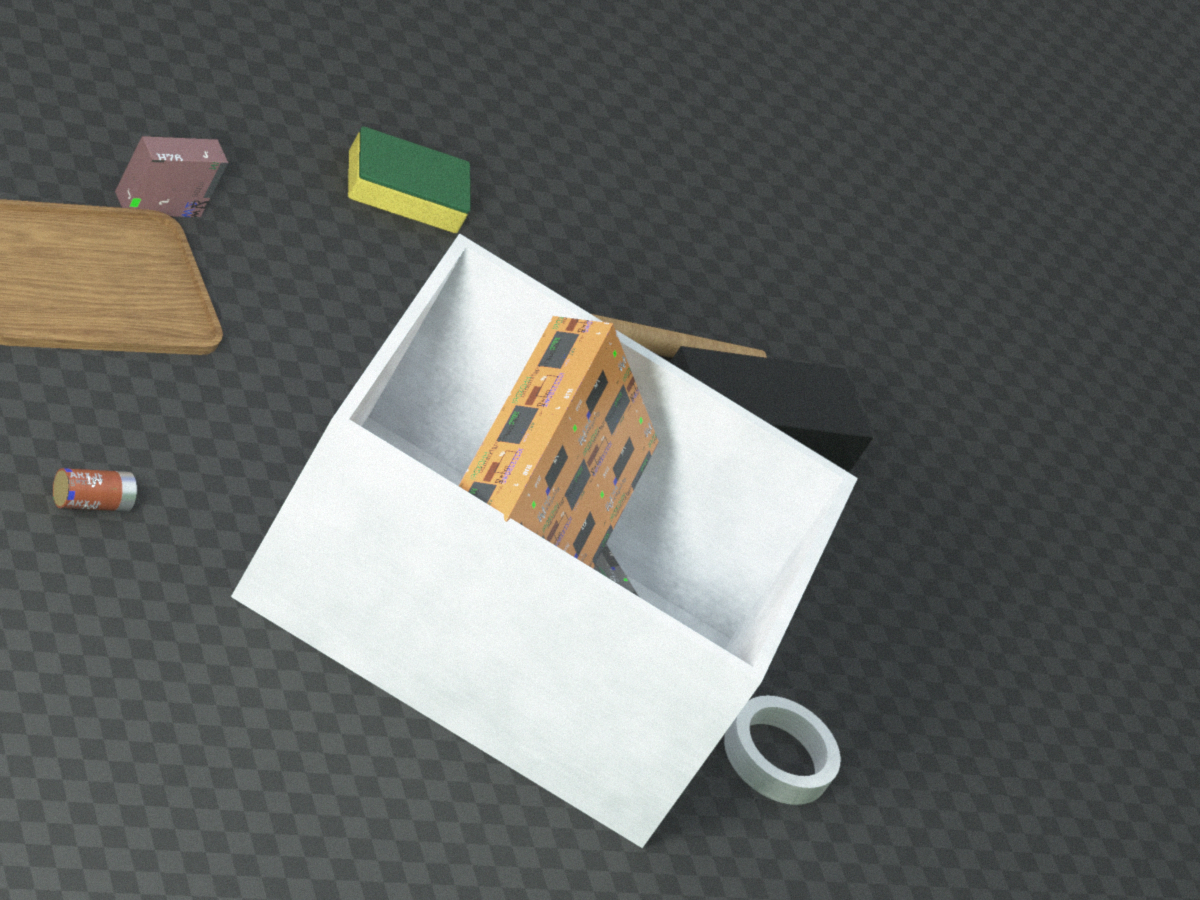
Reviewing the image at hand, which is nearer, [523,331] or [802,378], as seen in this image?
[523,331]

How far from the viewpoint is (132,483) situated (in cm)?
315.8

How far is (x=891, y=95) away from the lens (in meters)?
4.13

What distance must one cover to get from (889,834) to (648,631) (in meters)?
0.39

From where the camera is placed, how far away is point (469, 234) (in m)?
3.64

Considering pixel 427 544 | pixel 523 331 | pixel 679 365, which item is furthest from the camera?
pixel 679 365

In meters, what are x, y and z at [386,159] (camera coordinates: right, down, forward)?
(-0.202, -0.274, 3.608)

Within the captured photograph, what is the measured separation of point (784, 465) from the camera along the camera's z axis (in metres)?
3.28

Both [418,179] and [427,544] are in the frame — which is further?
[418,179]

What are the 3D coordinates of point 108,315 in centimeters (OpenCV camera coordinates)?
(-42.9, -11.7, 333.2)

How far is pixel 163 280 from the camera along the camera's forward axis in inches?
133.69

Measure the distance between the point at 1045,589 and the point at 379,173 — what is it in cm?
74.8

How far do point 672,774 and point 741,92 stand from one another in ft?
3.61

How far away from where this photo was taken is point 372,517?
10.075 feet

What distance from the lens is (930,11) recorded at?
428.8 centimetres

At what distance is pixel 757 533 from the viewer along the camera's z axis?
10.910ft

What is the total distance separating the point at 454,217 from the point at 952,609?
59.7 centimetres
